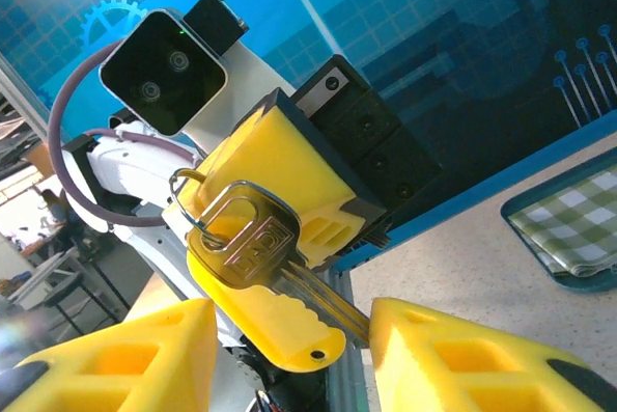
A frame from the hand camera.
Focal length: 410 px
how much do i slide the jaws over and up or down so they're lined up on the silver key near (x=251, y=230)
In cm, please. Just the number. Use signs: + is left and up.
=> (0.9, 2.1)
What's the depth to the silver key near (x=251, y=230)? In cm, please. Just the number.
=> 8.8
